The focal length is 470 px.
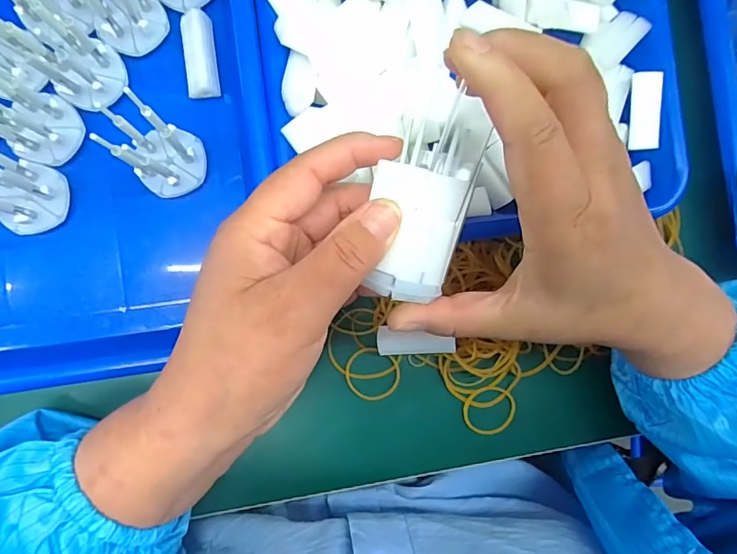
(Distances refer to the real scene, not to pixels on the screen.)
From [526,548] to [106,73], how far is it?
13.22 inches

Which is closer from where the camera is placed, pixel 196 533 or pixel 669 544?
pixel 669 544

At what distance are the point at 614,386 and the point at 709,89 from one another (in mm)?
216

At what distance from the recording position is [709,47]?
318mm

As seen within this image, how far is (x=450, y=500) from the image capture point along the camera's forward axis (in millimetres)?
292

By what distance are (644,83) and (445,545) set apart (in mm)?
290

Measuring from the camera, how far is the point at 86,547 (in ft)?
0.62

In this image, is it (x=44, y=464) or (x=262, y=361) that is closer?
(x=262, y=361)

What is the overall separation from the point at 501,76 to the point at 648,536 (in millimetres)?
216

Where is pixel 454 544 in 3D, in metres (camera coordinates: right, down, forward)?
(0.043, 0.134, 0.234)

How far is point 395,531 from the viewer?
0.783 ft

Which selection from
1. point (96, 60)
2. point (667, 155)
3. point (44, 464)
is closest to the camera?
point (44, 464)

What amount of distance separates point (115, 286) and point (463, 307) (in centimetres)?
20.1

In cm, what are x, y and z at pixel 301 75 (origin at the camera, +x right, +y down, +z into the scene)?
(-3.7, -11.1, 25.6)

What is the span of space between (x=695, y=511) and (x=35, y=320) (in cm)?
41.1

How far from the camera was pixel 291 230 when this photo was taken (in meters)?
0.20

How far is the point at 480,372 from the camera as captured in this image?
283 millimetres

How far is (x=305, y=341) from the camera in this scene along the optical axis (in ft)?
0.58

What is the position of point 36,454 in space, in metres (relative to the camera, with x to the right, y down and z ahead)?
(-0.142, 0.076, 0.199)

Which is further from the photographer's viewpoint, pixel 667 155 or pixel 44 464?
pixel 667 155

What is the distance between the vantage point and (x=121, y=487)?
0.610 feet

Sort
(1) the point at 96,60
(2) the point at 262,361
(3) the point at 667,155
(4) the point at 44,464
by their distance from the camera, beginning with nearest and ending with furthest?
(2) the point at 262,361, (4) the point at 44,464, (1) the point at 96,60, (3) the point at 667,155

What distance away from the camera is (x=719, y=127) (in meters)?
0.32
